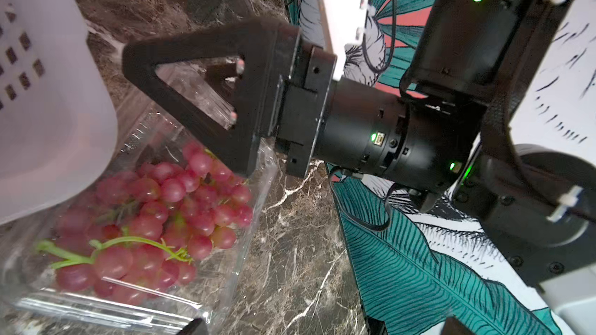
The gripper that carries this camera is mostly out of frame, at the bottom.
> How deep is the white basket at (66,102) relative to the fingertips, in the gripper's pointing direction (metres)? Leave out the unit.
0.056
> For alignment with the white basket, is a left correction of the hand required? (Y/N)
Y
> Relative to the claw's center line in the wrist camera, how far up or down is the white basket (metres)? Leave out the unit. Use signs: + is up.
0.074
